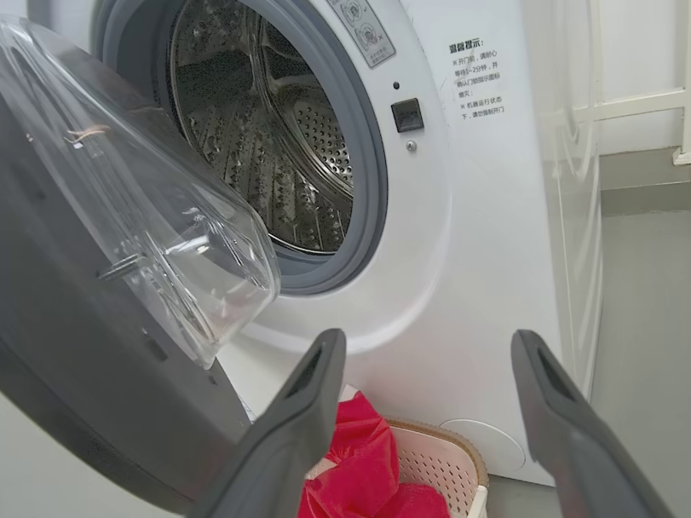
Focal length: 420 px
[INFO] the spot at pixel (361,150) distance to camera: 36 cm
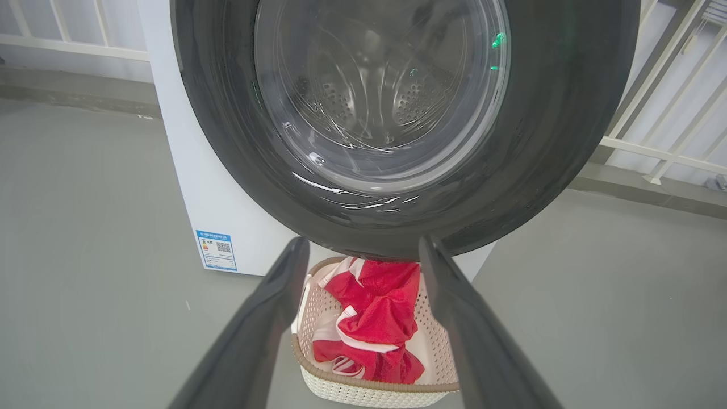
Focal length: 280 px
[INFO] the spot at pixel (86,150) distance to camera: 92 cm
